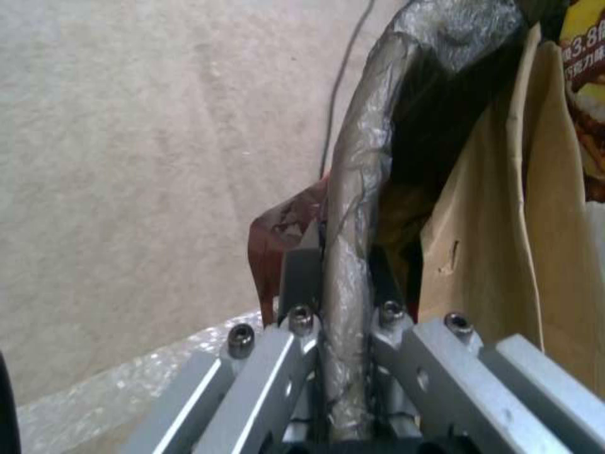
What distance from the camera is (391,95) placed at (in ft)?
0.403

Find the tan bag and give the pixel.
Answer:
[498, 252]

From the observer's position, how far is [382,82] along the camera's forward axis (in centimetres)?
12.3

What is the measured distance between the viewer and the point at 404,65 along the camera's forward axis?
126 mm
